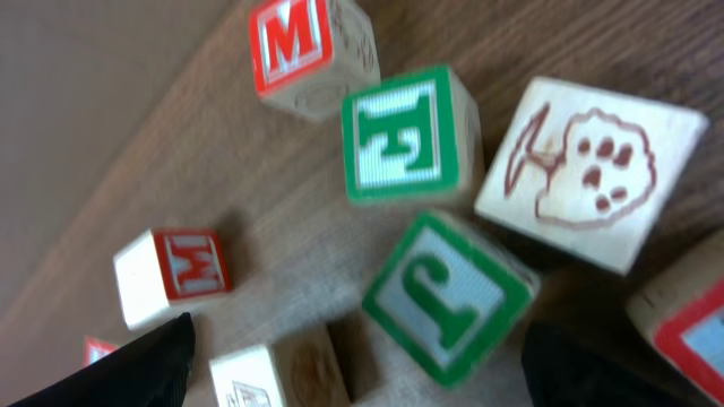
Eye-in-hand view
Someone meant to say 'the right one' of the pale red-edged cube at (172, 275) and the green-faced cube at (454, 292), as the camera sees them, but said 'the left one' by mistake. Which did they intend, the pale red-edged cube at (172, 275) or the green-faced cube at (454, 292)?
The green-faced cube.

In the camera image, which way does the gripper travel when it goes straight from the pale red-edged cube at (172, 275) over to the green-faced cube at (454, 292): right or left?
Right.

